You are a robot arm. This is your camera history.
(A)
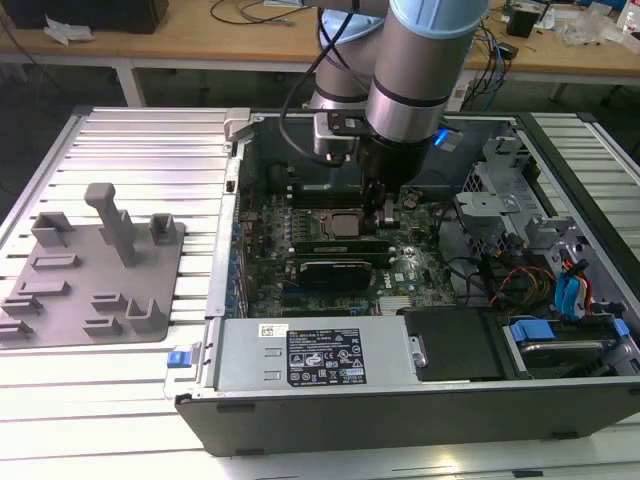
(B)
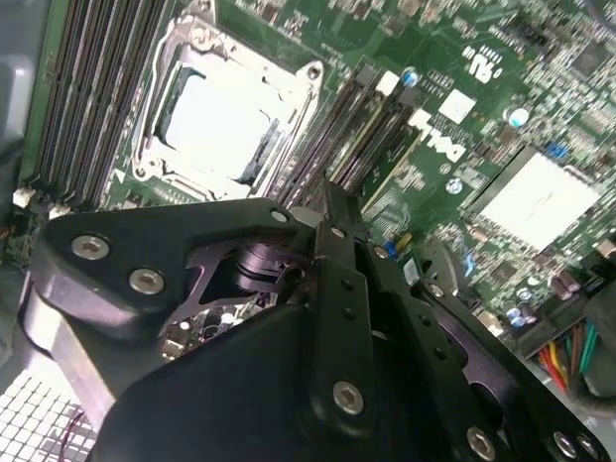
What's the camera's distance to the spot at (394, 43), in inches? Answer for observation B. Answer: 6.8
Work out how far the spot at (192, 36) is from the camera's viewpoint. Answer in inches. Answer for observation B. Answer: 6.8
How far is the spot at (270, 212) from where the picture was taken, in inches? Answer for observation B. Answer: 4.7
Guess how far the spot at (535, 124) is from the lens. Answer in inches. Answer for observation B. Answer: 7.4
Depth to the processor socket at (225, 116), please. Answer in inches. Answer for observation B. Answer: 7.5
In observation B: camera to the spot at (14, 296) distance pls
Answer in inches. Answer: 9.7
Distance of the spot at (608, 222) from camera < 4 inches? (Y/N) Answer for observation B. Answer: N.
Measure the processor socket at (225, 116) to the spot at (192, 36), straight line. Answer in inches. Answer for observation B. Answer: 1.5
